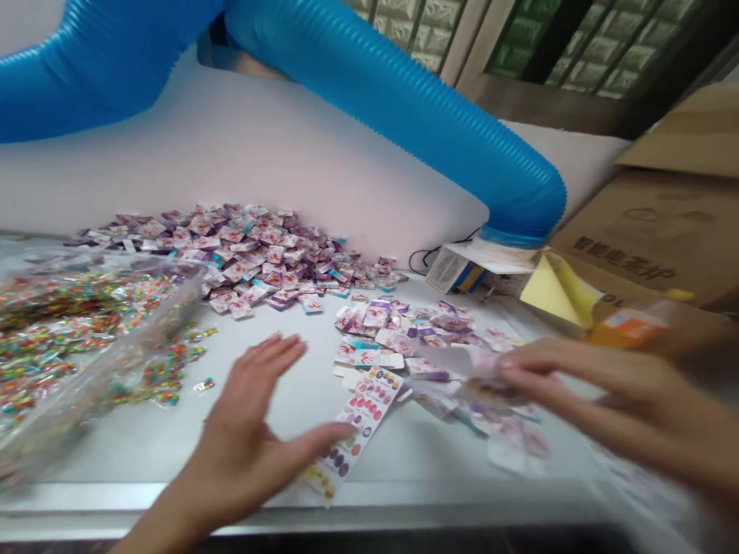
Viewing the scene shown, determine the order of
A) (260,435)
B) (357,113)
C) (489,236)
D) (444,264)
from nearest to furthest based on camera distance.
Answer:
(260,435), (357,113), (489,236), (444,264)

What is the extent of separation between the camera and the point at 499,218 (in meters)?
0.629

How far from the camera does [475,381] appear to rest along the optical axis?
18.5cm

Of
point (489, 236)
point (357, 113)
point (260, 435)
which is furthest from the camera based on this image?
point (489, 236)

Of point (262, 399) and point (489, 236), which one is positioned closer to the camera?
point (262, 399)

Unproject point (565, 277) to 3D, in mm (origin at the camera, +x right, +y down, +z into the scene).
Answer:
(497, 3, 706)

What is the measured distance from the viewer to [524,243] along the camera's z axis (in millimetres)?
654

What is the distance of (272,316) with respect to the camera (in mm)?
534

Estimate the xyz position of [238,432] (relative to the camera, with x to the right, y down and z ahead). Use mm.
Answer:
(-85, 132, 144)

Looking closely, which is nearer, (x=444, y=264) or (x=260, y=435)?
(x=260, y=435)

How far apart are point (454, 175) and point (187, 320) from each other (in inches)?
27.20

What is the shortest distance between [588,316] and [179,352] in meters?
0.905

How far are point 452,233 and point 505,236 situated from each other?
20.8 centimetres

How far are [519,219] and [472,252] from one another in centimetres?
14.3

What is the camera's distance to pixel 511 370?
182 millimetres

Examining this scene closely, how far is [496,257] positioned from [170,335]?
0.756 meters

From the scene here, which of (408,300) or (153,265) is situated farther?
(408,300)

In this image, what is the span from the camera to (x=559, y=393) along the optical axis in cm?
16.5

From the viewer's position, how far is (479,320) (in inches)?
27.59

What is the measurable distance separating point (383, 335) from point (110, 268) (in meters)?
0.619

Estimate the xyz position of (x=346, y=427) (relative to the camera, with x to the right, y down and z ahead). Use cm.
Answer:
(-1.8, 14.5, 17.4)

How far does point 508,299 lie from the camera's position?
2.773 feet

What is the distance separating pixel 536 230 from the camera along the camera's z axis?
0.630 m
